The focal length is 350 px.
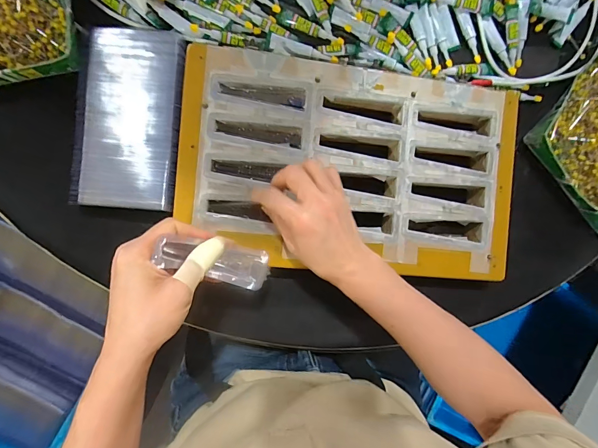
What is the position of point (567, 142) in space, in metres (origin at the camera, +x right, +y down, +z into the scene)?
(0.366, -0.111, 0.474)

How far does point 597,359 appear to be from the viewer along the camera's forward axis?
50.5cm

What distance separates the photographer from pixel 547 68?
465 millimetres

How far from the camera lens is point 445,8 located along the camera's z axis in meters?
0.438

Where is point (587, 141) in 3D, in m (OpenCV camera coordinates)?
(0.387, -0.110, 0.466)

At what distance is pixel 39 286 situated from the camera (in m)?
0.550

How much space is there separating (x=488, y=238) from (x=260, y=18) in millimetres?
373

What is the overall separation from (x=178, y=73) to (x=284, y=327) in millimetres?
312

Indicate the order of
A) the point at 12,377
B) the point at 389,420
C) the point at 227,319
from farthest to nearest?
the point at 12,377 > the point at 227,319 > the point at 389,420

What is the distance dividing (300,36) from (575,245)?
50.1cm

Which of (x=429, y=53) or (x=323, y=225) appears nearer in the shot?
(x=323, y=225)

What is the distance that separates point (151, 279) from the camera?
0.258 m

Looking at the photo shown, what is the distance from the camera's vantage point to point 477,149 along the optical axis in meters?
0.418

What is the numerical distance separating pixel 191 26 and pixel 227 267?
0.267 m

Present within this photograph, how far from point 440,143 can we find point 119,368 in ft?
1.292

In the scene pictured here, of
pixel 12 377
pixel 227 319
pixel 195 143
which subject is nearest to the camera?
pixel 195 143

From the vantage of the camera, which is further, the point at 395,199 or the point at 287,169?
the point at 395,199

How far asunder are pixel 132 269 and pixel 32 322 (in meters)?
0.450

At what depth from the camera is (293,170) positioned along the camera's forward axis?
327 millimetres

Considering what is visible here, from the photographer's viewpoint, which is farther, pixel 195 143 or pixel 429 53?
pixel 429 53

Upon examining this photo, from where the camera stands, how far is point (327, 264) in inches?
12.92

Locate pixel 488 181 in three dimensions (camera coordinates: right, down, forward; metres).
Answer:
(0.227, -0.051, 0.416)

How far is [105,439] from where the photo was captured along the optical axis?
25.9 cm
